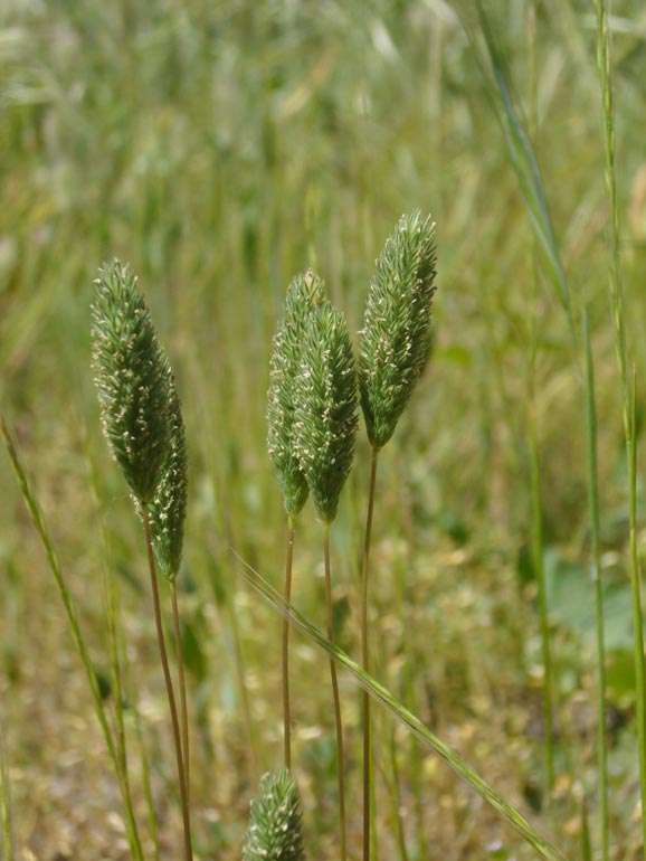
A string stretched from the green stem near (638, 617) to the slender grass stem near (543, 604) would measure 9.2 centimeters.
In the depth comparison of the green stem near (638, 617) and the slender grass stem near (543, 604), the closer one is the green stem.
